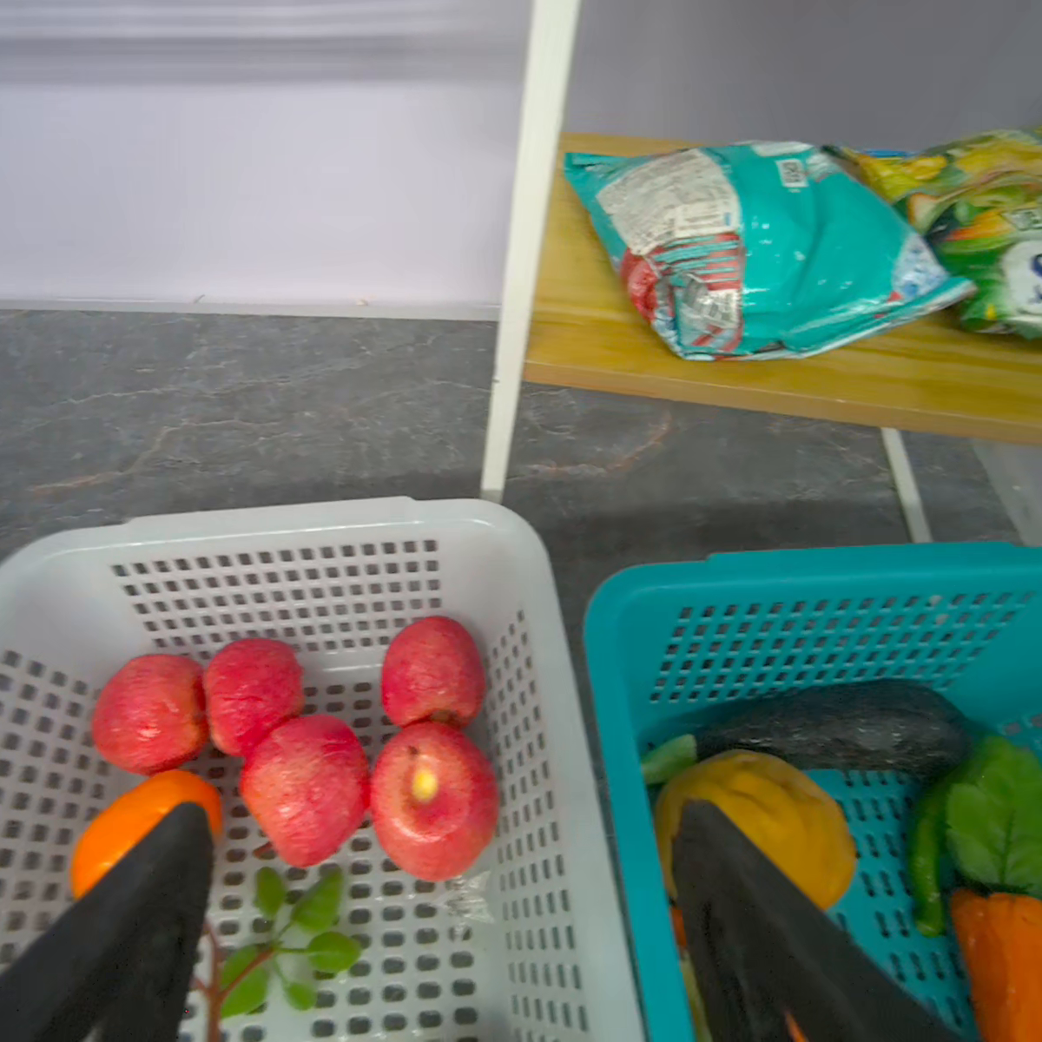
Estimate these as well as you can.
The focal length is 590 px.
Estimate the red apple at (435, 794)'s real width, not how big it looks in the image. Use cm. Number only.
5.9

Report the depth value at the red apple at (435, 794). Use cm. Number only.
26.1

